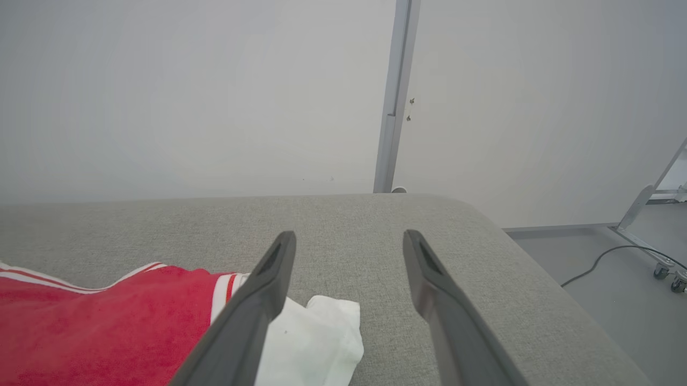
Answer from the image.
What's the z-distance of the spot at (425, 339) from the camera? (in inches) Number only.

8.6

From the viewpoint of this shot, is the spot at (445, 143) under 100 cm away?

yes

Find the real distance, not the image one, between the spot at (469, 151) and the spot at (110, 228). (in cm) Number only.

72.7

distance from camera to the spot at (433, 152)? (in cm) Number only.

66.6

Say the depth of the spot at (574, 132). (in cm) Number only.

72.2

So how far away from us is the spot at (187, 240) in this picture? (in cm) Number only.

30.0

